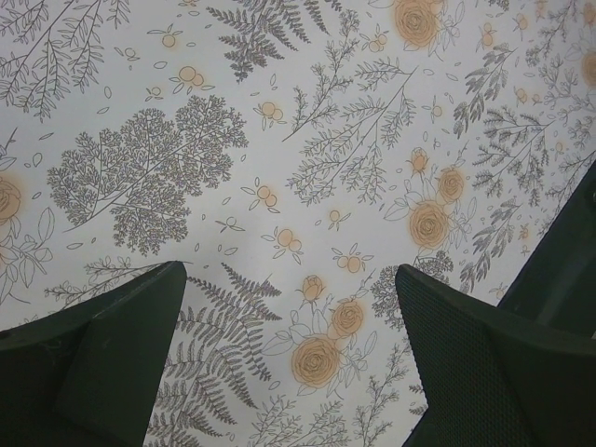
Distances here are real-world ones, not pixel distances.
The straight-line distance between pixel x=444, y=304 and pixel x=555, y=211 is 34.0cm.
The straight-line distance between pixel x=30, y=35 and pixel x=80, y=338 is 22.7cm.
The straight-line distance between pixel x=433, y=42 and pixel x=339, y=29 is 8.9cm.
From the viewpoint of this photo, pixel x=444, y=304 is 10.1cm away.
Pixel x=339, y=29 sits 28.1cm from the camera.
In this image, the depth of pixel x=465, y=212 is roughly 32.3cm.
